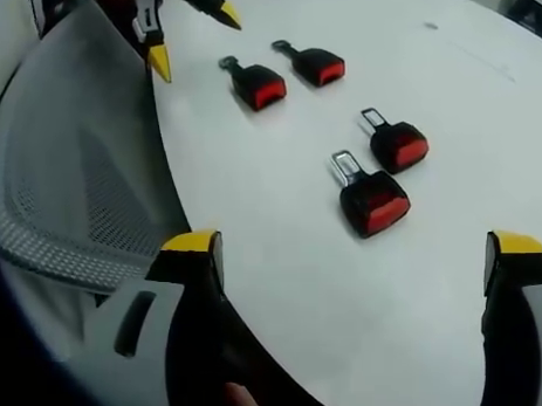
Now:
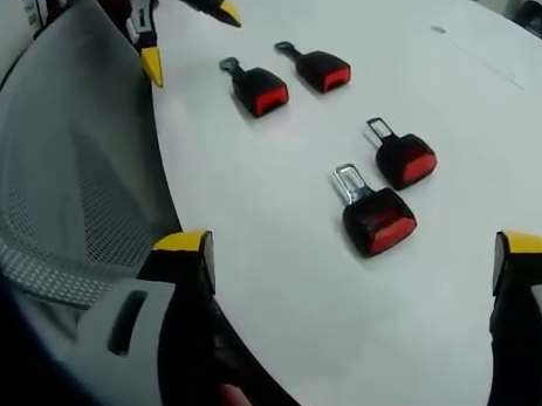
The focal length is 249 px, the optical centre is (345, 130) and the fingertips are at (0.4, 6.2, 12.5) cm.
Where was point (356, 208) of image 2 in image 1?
[352, 190]
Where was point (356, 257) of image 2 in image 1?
[353, 238]
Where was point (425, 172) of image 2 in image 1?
[417, 157]
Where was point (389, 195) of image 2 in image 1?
[383, 178]
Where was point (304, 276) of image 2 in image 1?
[304, 258]
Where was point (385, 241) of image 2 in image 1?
[381, 221]
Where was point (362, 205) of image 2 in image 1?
[357, 187]
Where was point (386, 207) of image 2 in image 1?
[381, 189]
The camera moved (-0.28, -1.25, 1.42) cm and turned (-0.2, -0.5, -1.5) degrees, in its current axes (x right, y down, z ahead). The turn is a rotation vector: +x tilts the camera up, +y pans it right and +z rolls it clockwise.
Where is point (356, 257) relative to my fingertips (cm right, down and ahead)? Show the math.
Match in image 1: (353, 238)
Lens distortion: too large to triangulate
Depth ≈ 18.8 cm
Right of the camera ≈ 1.0 cm
Down from the camera ≈ 10.6 cm
Offset = (right, down, depth) - fingertips = (1.0, 10.6, 18.8) - (0.4, 6.2, 12.5) = (0.6, 4.4, 6.3) cm
Between the fingers? no
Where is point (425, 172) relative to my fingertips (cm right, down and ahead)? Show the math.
Match in image 1: (417, 157)
Lens distortion: too large to triangulate
Depth ≈ 24.6 cm
Right of the camera ≈ 8.3 cm
Down from the camera ≈ 4.3 cm
Offset = (right, down, depth) - fingertips = (8.3, 4.3, 24.6) - (0.4, 6.2, 12.5) = (7.9, -1.9, 12.1) cm
Between the fingers? no
